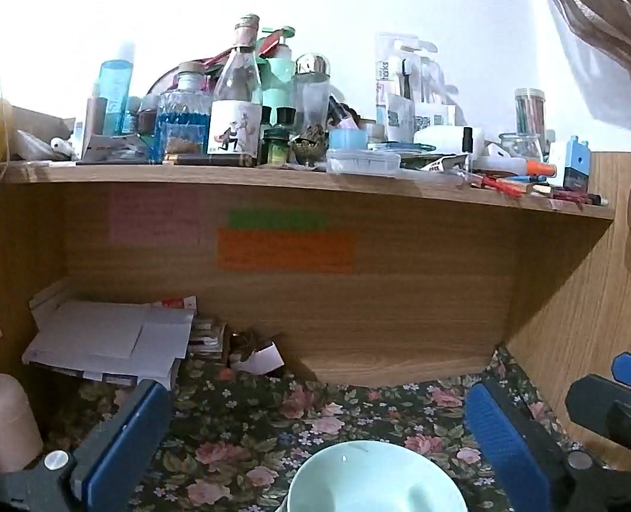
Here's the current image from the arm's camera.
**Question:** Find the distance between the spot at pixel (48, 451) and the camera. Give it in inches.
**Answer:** 10.6

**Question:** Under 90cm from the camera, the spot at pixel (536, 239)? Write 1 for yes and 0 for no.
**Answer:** 1

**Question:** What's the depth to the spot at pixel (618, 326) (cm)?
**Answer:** 35.5

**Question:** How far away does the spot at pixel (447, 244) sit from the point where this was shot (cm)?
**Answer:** 57.8

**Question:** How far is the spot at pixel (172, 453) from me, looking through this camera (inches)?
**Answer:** 14.8

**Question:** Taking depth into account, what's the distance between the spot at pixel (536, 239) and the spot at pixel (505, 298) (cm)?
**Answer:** 12.9

